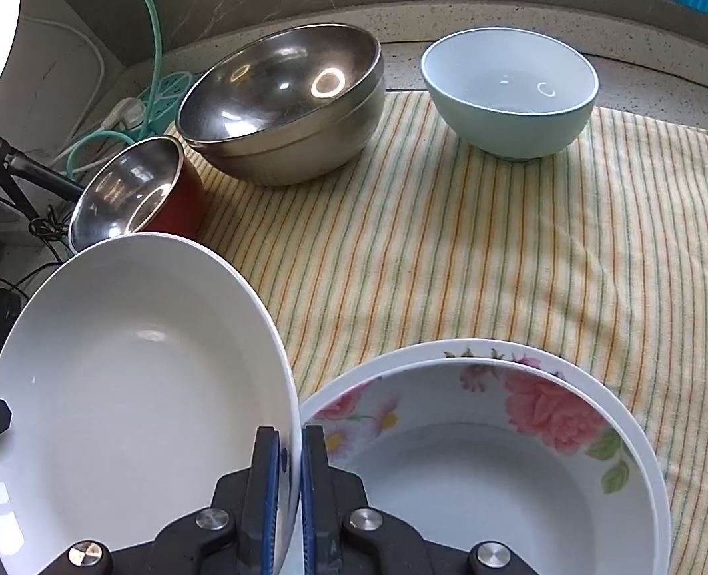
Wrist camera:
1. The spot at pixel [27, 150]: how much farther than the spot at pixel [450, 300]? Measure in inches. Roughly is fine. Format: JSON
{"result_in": 7}
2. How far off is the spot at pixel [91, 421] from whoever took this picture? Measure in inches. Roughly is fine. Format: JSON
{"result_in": 6}
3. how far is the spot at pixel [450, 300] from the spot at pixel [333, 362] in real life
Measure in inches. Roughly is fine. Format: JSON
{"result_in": 3}
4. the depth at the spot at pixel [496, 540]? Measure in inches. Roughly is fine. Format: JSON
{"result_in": 6}
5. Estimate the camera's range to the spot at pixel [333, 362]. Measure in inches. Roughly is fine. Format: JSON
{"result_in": 9}
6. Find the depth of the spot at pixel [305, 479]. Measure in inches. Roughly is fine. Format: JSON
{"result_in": 4}
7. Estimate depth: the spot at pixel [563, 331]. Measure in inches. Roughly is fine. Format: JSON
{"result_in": 7}
